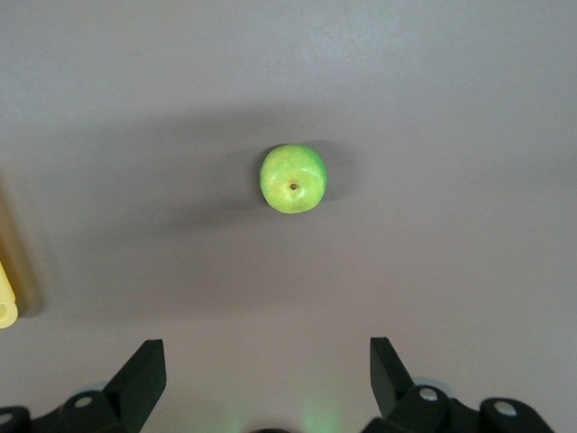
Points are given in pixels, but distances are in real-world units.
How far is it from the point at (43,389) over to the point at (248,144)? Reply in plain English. The actual distance between the point at (43,389) and the point at (248,144) is close to 570 mm.
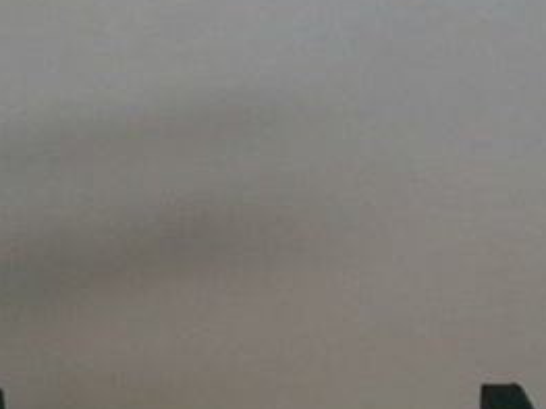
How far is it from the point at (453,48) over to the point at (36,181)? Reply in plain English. The actual distance between the point at (453,48) and the point at (36,181) is close to 347 mm.
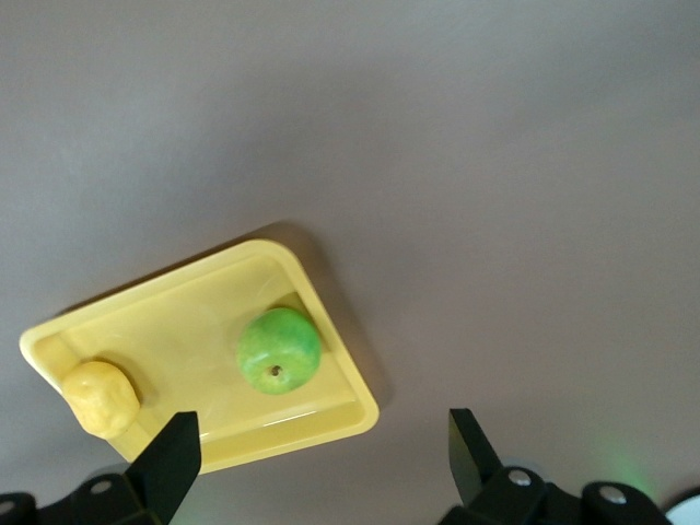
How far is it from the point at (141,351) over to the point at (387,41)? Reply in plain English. The actual distance between the point at (141,351) and the point at (387,41) is close to 408 mm.
